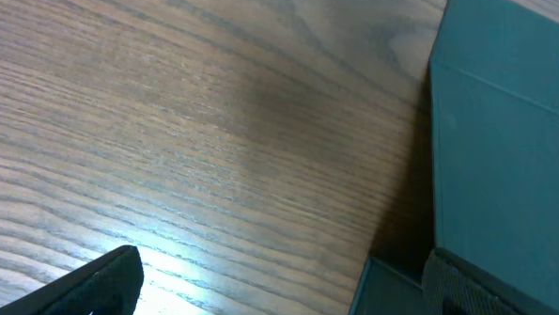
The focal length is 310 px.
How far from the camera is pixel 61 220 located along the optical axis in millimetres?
207

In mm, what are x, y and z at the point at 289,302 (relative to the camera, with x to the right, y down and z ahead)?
(8, 107, 225)

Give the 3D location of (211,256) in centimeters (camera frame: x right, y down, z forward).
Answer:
(-4.8, 7.1, 21.9)

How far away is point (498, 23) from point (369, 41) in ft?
0.394

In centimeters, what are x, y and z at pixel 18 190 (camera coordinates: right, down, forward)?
(-17.5, 2.2, 20.4)

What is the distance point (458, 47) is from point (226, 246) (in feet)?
0.807

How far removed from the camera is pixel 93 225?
0.209 m

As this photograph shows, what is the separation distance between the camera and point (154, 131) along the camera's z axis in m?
0.217

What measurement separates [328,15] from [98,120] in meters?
0.187

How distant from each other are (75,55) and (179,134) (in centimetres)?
9.0

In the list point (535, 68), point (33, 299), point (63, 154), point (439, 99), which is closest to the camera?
point (33, 299)

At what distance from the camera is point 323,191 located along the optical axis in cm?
23.2

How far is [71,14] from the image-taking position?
0.212 m

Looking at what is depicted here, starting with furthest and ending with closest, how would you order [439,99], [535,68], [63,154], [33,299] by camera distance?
[535,68]
[439,99]
[63,154]
[33,299]

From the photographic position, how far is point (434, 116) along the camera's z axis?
8.96 inches

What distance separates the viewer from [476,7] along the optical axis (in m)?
0.256

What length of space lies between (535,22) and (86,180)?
1.263ft

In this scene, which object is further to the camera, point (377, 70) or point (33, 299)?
point (377, 70)

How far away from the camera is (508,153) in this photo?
0.249m

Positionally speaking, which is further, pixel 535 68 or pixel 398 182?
pixel 535 68

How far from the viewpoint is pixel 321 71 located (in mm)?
235

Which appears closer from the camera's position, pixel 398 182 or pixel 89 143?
pixel 89 143

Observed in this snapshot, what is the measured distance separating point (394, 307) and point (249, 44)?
22.5 centimetres
